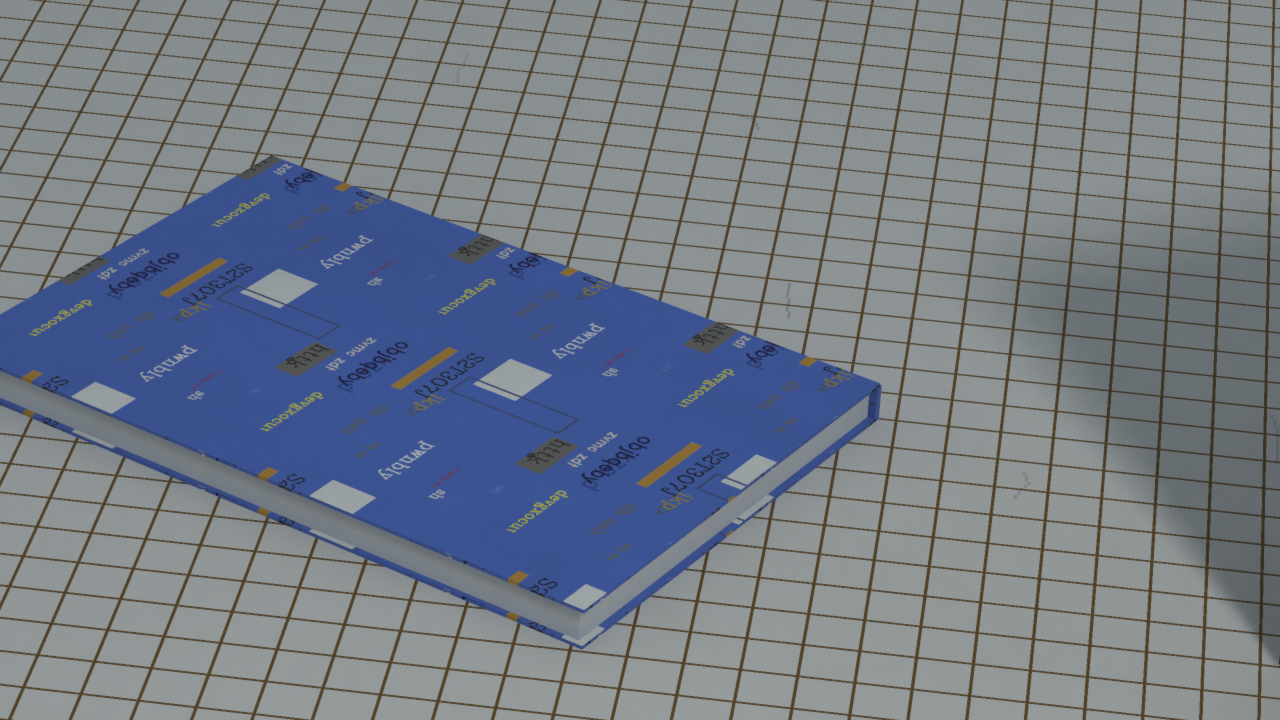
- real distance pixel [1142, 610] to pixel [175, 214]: 11.4 inches
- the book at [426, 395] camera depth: 45.0 inches
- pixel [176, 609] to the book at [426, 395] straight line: 4.0 inches
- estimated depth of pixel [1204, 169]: 51.0 inches
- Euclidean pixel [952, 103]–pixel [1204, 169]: 3.0 inches
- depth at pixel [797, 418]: 45.0 inches
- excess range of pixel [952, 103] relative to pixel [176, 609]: 9.7 inches
